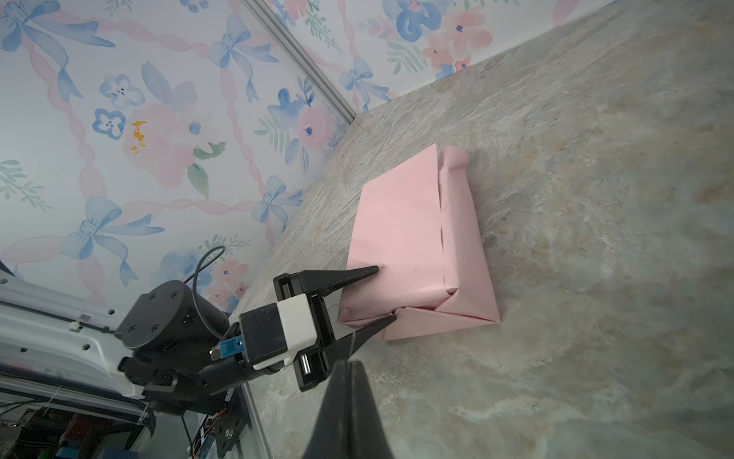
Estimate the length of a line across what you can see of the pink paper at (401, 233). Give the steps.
True size ≈ 20.0 cm
Opposite edges: (388, 171), (422, 334)
Size in the image = √((422 - 388)² + (334 - 171)²) = 167 px
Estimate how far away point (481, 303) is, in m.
0.222
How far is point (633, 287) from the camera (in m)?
0.189
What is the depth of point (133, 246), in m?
0.634
